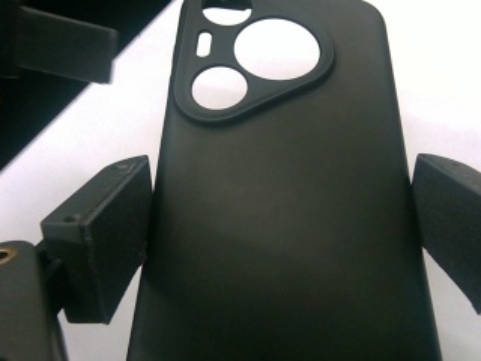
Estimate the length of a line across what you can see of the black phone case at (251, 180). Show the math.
Physical size ≈ 7.0 cm
Edges: (157, 180), (408, 180)
Size in the image = 408 - 157 = 251 px
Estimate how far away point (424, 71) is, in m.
0.23
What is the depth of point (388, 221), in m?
0.09
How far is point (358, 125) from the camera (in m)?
0.10
